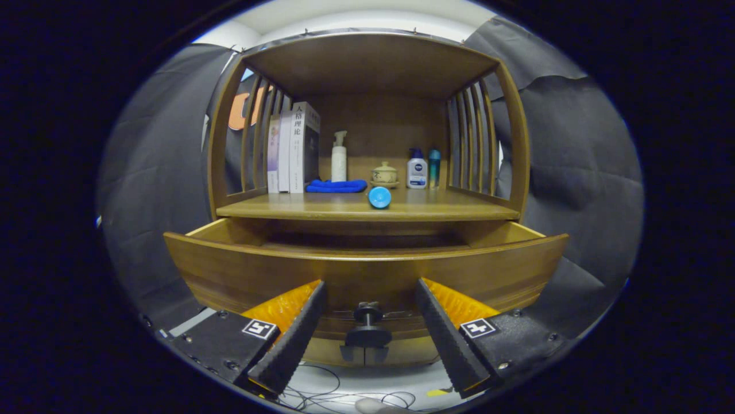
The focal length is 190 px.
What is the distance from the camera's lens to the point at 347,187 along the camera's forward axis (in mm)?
432

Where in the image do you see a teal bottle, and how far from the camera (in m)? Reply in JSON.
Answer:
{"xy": [434, 167], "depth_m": 0.547}

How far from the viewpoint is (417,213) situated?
24.1 centimetres

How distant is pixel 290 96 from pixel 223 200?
0.454m

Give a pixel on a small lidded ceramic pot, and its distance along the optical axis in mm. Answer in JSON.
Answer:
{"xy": [384, 173], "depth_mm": 492}

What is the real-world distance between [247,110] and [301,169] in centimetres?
22.5

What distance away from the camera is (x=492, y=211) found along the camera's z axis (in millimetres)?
251

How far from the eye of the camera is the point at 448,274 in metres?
0.139

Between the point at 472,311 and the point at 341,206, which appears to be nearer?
the point at 472,311

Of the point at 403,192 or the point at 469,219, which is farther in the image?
the point at 403,192

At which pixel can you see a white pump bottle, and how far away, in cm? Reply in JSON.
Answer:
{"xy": [339, 158], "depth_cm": 50.8}

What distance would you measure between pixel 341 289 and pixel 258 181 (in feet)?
1.253

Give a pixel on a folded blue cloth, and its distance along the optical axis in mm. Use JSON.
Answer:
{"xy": [337, 186], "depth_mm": 435}

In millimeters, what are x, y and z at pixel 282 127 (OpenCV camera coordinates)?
(-226, -235, 378)

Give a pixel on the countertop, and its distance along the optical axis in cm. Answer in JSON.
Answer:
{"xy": [448, 208], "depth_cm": 27.7}

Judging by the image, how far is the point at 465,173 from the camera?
46.0 cm

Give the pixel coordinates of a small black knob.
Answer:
[368, 314]

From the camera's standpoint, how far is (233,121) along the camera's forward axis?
699 mm

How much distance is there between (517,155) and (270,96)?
1.945ft

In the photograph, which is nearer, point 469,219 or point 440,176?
point 469,219

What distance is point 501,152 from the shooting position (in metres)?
0.781

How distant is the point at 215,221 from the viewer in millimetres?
219

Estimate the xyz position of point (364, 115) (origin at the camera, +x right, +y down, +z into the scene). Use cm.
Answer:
(-2.7, -34.6, 51.8)
